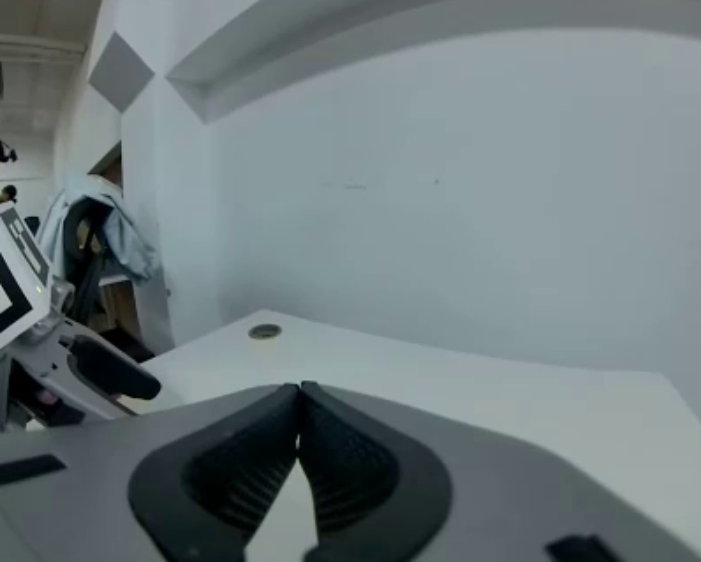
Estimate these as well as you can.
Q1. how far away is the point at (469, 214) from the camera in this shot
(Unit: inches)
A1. 19.6 inches

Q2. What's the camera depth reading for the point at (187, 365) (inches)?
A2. 15.2 inches

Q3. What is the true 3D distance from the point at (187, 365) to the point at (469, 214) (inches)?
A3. 22.8 inches

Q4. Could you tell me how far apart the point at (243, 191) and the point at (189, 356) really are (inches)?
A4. 21.0 inches

